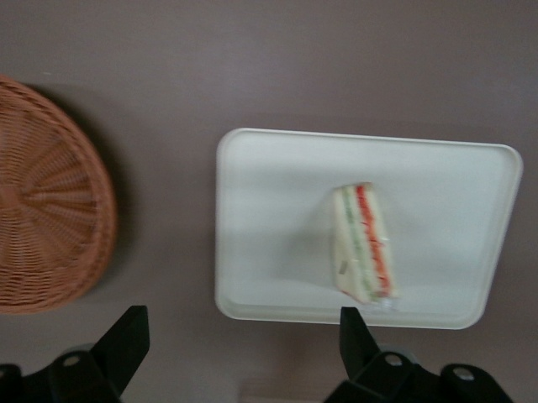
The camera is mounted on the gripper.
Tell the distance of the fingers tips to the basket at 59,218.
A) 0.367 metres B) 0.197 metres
A)
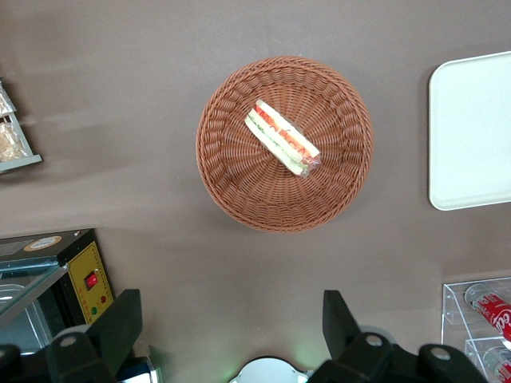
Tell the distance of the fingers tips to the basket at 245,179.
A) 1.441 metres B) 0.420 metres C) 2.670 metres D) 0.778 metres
B)
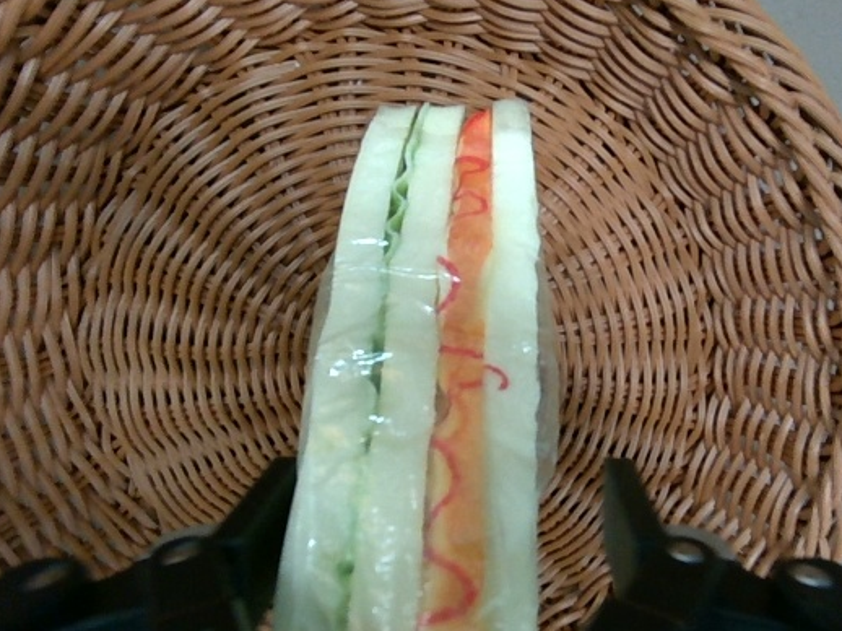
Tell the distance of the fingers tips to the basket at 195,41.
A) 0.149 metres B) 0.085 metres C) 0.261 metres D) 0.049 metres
A)
